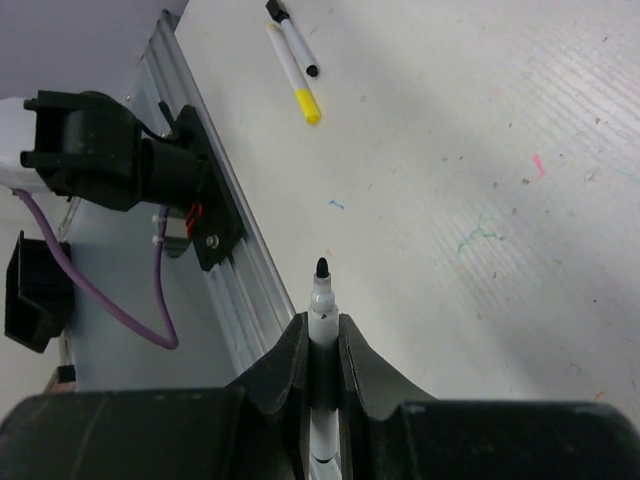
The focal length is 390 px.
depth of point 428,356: 23.5 centimetres
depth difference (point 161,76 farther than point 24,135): 23.8 centimetres
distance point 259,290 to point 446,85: 21.9 centimetres
